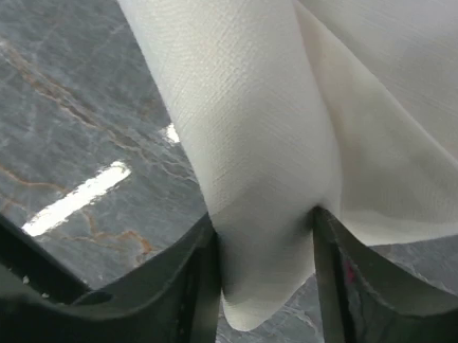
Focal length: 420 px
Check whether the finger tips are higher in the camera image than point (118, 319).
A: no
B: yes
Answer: B
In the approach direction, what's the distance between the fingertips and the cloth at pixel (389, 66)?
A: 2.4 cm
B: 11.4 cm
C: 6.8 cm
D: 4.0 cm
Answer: A
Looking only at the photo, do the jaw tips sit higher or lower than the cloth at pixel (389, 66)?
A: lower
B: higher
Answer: A
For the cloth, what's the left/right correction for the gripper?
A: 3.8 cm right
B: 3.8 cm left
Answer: A
